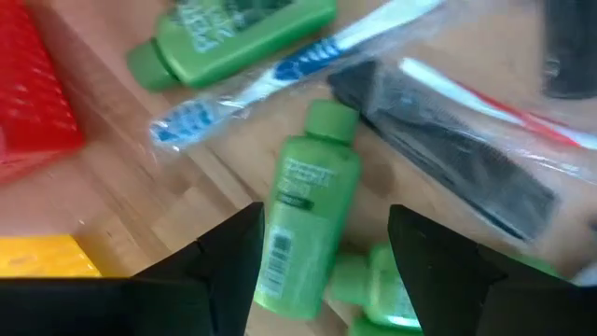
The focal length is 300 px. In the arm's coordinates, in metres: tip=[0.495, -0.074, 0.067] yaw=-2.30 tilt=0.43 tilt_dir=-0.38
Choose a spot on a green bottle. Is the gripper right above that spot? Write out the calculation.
Green bottle: at (307, 210)
Where the gripper would land: (330, 220)
Error right in the picture ≈ -0.009 m
Error up in the picture ≈ 0.004 m
Picture right, in the arm's axes = (cos(yaw), sin(yaw)) = (cos(-2.30), sin(-2.30)) = (-0.666, -0.746)
Picture up, in the arm's axes = (-sin(yaw), cos(yaw)) = (0.746, -0.666)
Move = error right * picture right + error up * picture up = -0.009 * (-0.666, -0.746) + 0.004 * (0.746, -0.666) = (0.009, 0.004) m
New position = tip + move = (0.495, -0.074) + (0.009, 0.004) = (0.504, -0.070) m
Distance to move = sqrt(0.009^2 + 0.004^2) = 0.010 m
Lined up (within 0.02 m)? 0.010 < 0.02, so yes
